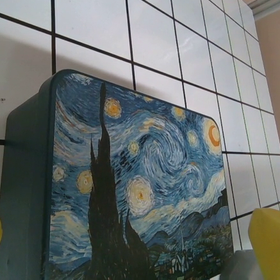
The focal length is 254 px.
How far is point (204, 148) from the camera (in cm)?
21.4
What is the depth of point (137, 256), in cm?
14.1
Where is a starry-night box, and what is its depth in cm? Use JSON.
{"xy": [135, 184], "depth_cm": 15.2}
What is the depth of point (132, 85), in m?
0.284
